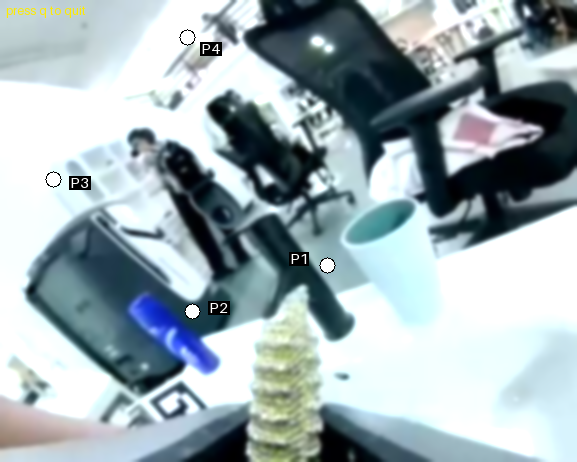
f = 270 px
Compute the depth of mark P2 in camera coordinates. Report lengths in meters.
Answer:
1.48 m
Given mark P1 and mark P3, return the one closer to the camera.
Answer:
mark P1
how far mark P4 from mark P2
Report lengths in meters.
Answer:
5.77 m
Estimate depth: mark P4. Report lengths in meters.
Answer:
4.93 m
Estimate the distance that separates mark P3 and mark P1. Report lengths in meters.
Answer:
2.65 m
